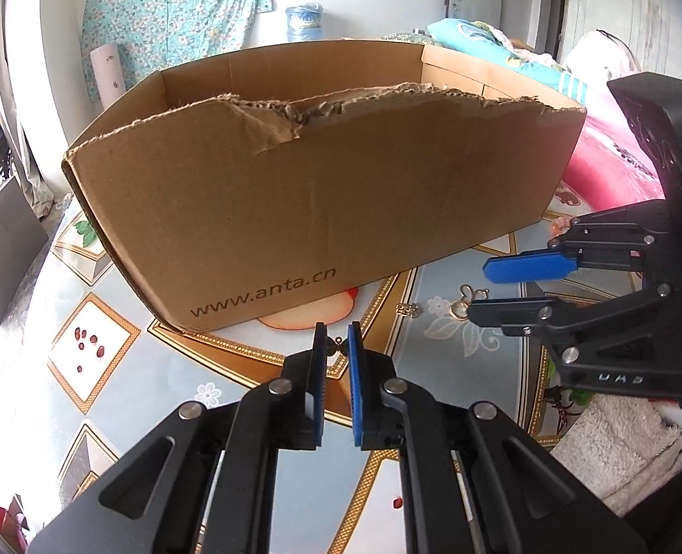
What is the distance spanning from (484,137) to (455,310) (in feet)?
0.313

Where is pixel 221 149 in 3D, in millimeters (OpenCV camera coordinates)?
(-36, -38, 76)

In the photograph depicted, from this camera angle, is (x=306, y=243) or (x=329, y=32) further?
(x=329, y=32)

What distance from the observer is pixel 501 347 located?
0.461 ft

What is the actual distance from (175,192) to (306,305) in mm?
96

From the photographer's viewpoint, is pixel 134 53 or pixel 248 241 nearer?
pixel 248 241

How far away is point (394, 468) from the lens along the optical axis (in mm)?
104

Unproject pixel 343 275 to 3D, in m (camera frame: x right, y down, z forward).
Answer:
(0.001, -0.001, 0.150)

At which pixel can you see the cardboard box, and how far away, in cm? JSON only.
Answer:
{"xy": [317, 196], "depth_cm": 10.5}

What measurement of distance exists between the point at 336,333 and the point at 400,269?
5.5cm

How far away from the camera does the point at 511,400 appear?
0.395ft

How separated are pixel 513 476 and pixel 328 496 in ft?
0.273

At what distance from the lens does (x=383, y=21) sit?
62.60 inches

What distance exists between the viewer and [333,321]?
0.152 meters

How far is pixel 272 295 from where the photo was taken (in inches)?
5.50

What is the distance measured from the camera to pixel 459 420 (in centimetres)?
7.0

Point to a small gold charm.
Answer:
[334, 347]

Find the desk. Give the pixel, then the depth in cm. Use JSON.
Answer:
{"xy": [251, 361], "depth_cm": 13.6}

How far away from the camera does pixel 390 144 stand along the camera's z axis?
3.87 inches

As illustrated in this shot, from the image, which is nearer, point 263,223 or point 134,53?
point 263,223
